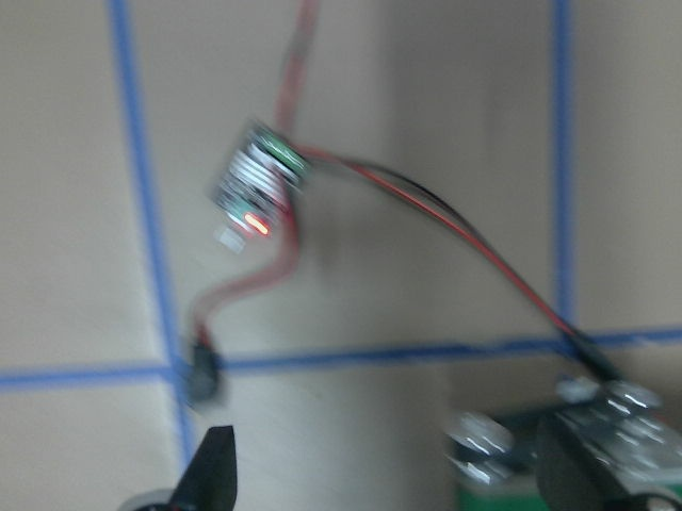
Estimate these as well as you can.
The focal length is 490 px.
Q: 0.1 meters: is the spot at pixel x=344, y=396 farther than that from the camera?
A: yes
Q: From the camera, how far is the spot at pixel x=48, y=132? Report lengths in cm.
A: Roughly 27.8 centimeters from the viewpoint.
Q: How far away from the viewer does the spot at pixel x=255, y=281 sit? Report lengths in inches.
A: It's 11.5 inches away.
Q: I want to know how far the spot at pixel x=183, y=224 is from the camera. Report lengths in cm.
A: Estimated at 28.7 centimeters.
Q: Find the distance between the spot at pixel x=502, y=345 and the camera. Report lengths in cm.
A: It's 30.2 centimeters away.
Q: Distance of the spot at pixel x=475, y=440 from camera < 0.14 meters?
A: no
